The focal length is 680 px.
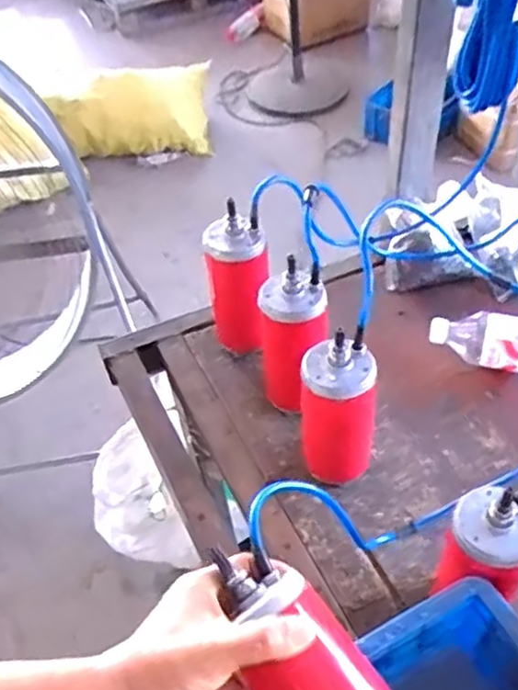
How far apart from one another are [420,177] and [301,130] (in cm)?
193.1

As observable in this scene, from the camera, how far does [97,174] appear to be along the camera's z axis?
2463 millimetres

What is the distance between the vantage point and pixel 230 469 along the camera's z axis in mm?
852

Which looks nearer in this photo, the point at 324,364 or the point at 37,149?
the point at 324,364

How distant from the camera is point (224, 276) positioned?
0.90 meters

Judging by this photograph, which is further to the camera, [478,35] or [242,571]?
[478,35]

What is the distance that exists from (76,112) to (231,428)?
1.83 metres

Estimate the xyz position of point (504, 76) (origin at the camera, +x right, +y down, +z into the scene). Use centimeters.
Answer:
(24.7, -26.6, 70.2)

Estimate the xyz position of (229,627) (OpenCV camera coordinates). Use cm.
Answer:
(-1.9, 18.0, 41.7)

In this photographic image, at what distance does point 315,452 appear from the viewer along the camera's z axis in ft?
2.31

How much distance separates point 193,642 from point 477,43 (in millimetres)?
598

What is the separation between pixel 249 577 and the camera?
465 mm

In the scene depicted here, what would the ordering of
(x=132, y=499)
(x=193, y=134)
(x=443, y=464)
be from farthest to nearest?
(x=193, y=134) > (x=132, y=499) > (x=443, y=464)

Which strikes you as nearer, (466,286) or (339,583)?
(339,583)

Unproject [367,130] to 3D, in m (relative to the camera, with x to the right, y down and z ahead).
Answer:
(0.383, -0.740, 2.457)

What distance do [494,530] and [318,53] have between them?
2.56 metres

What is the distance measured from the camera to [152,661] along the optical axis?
0.40 meters

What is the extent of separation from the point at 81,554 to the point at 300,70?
2009 mm

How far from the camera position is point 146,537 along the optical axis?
1.42m

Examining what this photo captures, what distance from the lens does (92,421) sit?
1.89 metres

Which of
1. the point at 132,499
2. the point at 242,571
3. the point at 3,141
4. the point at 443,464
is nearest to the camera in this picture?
the point at 242,571

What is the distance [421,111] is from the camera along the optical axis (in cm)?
89.3

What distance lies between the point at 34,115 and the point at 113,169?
1.26 m
